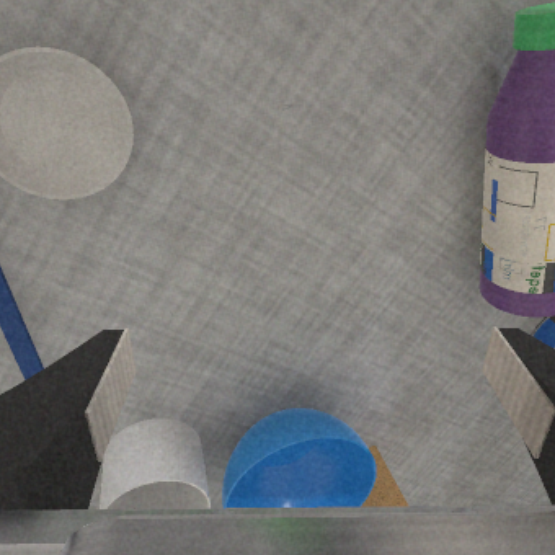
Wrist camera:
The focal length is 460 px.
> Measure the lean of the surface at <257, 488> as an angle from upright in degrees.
37
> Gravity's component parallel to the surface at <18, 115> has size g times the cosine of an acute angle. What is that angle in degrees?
90
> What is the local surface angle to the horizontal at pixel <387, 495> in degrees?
90
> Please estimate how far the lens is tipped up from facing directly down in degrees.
34
